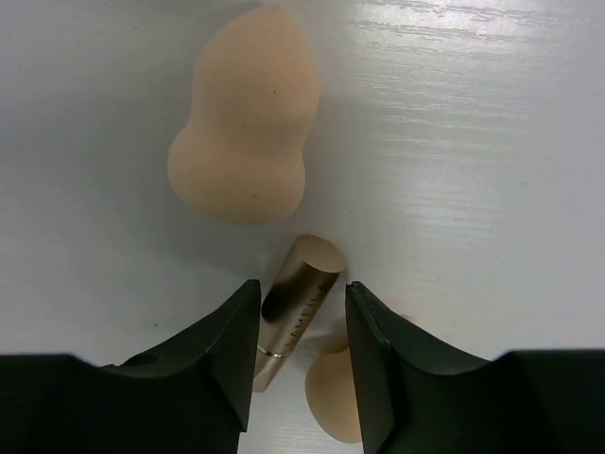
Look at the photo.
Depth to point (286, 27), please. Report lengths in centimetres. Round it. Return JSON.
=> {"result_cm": 9}
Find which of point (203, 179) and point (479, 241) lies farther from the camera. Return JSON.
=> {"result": "point (479, 241)"}
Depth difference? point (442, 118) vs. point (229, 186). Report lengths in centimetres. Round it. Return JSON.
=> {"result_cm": 3}
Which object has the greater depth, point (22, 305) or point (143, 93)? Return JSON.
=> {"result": "point (22, 305)"}
